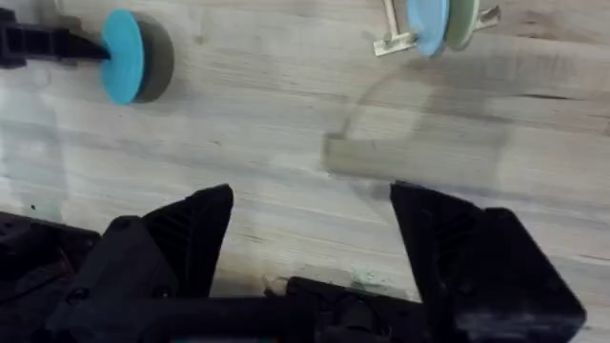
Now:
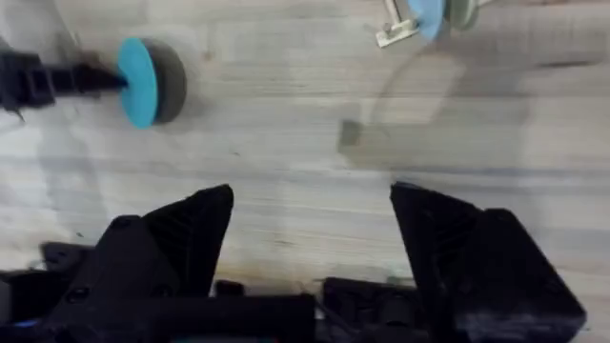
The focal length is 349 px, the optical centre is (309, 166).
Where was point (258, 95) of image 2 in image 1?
[247, 87]
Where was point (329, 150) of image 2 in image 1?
[310, 150]
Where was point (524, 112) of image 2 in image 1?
[502, 137]
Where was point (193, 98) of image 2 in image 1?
[178, 80]
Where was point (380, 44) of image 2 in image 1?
[377, 53]
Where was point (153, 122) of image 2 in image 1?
[134, 100]
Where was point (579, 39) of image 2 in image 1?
[558, 75]
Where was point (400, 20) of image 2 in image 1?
[398, 32]
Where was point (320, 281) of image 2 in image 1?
[285, 280]
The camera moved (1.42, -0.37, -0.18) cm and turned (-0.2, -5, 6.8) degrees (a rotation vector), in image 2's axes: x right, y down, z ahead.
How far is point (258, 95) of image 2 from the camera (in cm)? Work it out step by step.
In image 1: (247, 87)
Lens distortion: small
Corrected for the turn = (247, 87) rotated by (0.2, 5, -6.8) degrees = (269, 93)
Shift in x = 269 - 258 = 11 px
Pixels from centre = 269 - 309 = -40 px
Depth = (focal length × move right - pixels from centre × move ahead) / shift = (349 × 1.42 - (-40) × (-0.18)) / 11 = (495.58 - 7.2) / 11 = 488.38 / 11 = 44.4 cm
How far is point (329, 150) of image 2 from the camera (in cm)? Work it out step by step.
In image 1: (310, 150)
Lens distortion: small
Corrected for the turn = (310, 150) rotated by (0.2, 5, -6.8) degrees = (338, 147)
Shift in x = 338 - 329 = 9 px, too small to triangulate
Estimated depth ≈ 43.8 cm
